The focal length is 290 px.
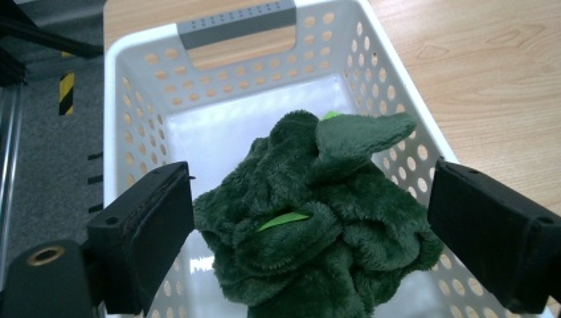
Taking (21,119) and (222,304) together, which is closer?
(222,304)

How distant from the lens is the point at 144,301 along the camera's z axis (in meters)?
0.068

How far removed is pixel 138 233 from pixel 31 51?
57.77 inches

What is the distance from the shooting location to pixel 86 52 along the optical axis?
1.035 meters

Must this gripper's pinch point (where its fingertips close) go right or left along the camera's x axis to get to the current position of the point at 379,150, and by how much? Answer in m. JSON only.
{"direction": "right", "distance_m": 0.035}

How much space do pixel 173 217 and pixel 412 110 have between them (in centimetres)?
13.7

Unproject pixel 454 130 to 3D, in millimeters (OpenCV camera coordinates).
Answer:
(141, -23, 231)

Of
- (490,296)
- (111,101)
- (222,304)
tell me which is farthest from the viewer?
(222,304)

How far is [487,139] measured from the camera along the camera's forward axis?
0.743ft

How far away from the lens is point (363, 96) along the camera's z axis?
0.219 m

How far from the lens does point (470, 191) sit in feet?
0.255

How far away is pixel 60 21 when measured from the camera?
1.171 metres

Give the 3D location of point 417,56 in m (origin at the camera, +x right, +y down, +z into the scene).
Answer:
(0.126, -0.095, 0.264)

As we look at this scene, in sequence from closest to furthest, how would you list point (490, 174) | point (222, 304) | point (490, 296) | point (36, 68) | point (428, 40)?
point (490, 296)
point (222, 304)
point (490, 174)
point (428, 40)
point (36, 68)

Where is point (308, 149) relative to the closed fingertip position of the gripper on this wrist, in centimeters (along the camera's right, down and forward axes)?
(0.4, -1.2, 2.6)

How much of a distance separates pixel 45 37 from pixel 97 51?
5.78 inches

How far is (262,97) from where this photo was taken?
0.815 feet

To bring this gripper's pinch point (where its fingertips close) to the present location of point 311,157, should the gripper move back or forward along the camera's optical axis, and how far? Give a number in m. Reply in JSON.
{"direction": "forward", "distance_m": 0.022}

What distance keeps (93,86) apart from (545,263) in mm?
1252

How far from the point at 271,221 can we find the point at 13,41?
1.524 metres

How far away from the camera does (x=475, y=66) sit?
0.839ft

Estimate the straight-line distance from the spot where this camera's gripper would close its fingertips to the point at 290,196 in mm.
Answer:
19

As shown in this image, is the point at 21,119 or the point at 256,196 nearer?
the point at 256,196

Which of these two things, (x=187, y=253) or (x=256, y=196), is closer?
(x=256, y=196)

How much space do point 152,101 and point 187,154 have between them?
48 mm

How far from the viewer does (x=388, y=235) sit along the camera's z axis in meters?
0.130

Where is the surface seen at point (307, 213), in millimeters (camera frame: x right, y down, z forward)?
(12, 25, 129)
